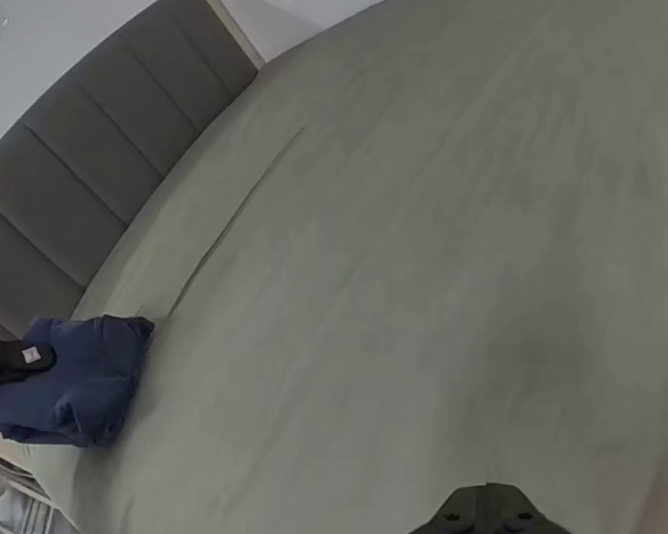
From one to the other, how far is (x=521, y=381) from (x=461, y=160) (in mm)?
198

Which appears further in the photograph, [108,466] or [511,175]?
[108,466]

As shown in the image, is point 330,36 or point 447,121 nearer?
point 447,121

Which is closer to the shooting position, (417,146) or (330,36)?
(417,146)

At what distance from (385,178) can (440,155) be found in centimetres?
5.3

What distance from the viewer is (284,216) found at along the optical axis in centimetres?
45.4

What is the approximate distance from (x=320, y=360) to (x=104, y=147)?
0.90m

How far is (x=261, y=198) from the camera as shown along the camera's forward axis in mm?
523

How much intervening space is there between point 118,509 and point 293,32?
1236mm

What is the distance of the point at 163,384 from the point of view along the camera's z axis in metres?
0.41

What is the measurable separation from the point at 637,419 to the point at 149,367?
438 millimetres

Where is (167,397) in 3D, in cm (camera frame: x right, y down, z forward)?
(-15.5, 11.0, 38.7)

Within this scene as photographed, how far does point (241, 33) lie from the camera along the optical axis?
4.127 feet

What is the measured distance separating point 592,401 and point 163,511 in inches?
12.11

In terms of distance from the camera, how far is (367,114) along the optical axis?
1.668ft

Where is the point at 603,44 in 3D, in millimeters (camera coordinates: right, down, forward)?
(232, -217, 335)

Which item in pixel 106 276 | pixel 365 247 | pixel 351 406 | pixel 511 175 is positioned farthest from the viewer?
pixel 106 276

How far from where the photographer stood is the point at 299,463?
0.806ft

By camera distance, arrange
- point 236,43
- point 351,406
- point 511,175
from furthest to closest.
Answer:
1. point 236,43
2. point 511,175
3. point 351,406

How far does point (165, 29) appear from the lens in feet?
3.48

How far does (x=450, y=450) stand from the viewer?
0.630ft

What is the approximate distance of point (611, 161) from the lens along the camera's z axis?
238 millimetres

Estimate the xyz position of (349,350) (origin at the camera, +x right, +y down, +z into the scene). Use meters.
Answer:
(0.009, 0.051, 0.275)
